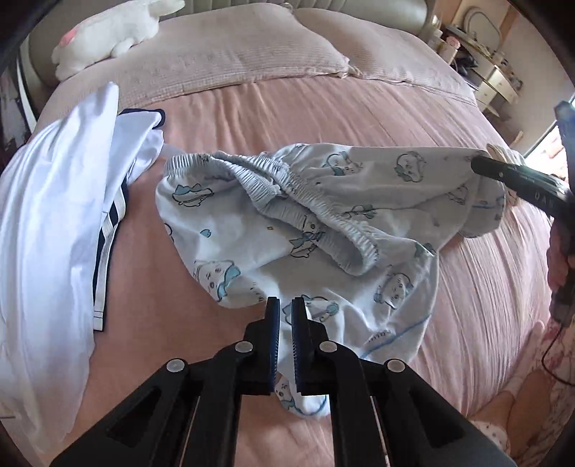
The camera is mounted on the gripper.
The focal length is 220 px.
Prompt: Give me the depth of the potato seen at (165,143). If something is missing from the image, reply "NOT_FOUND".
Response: NOT_FOUND

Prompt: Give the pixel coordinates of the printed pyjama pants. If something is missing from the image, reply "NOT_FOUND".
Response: (323,222)

